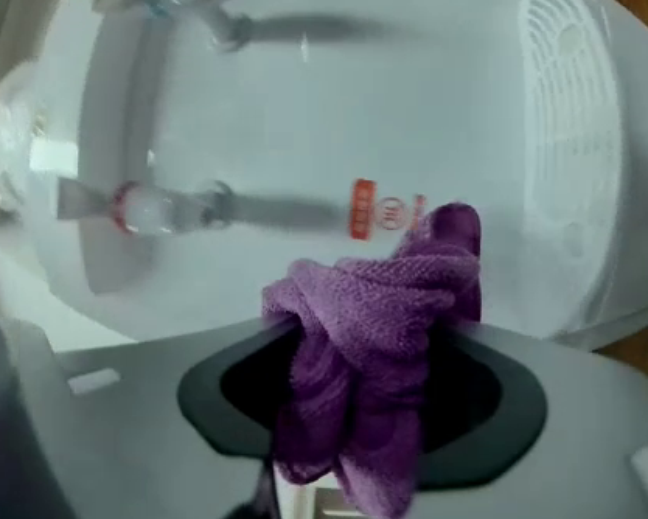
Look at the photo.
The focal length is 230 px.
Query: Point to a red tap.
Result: x=157, y=210
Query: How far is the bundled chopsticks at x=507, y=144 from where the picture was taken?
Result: No bundled chopsticks in view, so I can't say.
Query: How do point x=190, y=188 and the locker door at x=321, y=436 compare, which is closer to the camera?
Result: No locker door in view, so I can't say.
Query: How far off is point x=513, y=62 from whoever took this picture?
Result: Its depth is about 7.7 cm.
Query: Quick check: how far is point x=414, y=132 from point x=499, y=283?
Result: Estimated: 10.6 cm.
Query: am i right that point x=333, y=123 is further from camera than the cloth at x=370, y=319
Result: yep
